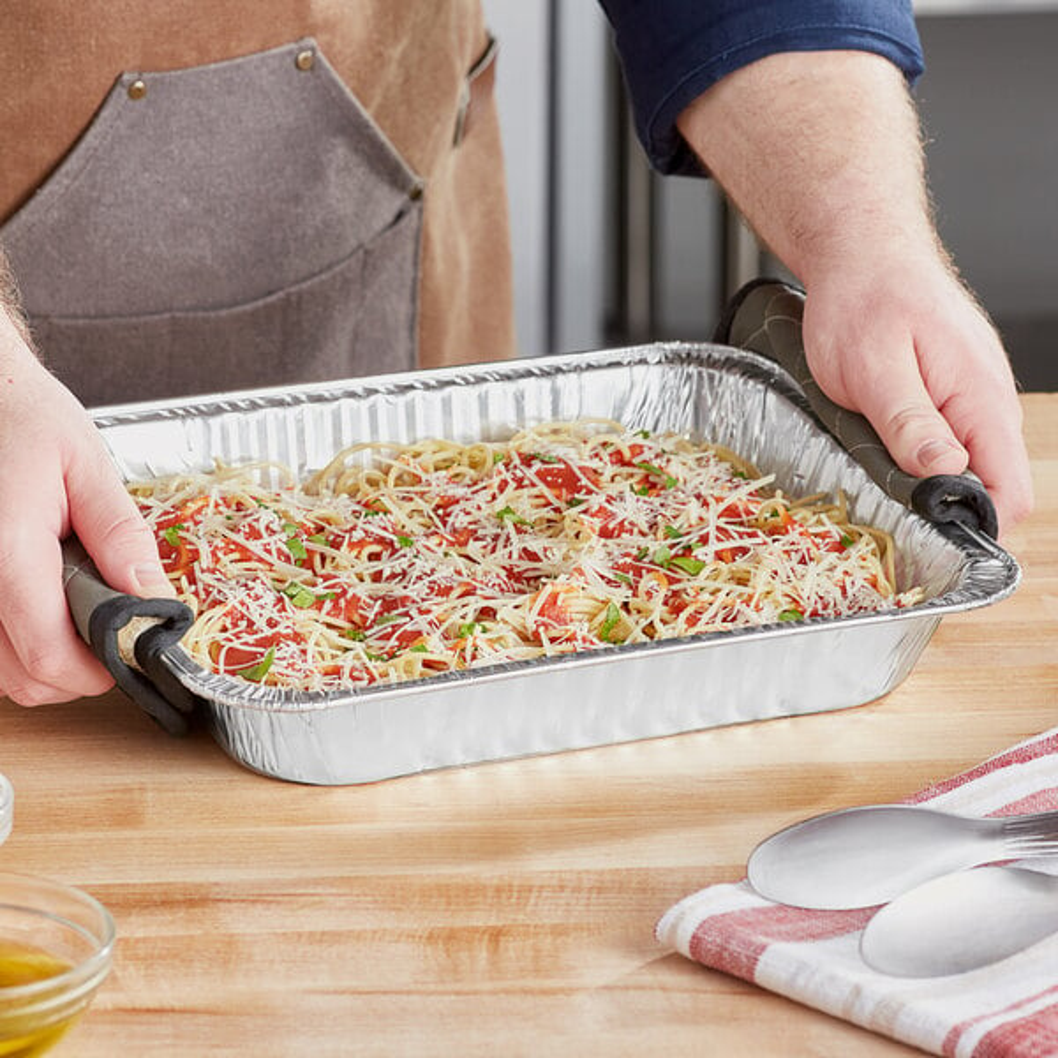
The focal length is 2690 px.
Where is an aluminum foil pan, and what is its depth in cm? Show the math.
Position in the image: (595, 676)
Edge pixels: (122, 471), (1018, 577)
Apparent size = √((1018 - 122)² + (577 - 471)²) = 902 px
Real size ≈ 31.6 cm
Distance from the camera = focal length × real size / apparent size = 2690 × 31.6 / 902 = 94.2 cm
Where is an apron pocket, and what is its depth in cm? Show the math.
Position in the image: (251, 334)
Edge pixels: (57, 372), (413, 298)
Apparent size = √((413 - 57)² + (372 - 298)²) = 364 px
Real size ≈ 17.1 cm
Distance from the camera = focal length × real size / apparent size = 2690 × 17.1 / 364 = 126.4 cm
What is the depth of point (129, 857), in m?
0.865
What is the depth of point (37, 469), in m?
0.913
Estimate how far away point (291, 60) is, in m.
1.202
